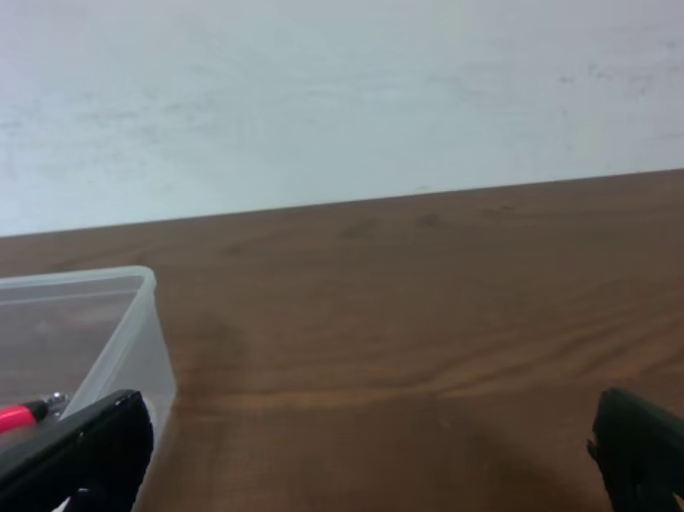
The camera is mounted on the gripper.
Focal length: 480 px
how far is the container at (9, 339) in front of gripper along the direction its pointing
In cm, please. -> Approx. 20 cm
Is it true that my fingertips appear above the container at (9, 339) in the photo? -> No
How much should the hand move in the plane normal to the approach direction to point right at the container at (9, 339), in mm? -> Left 246 mm and down 117 mm
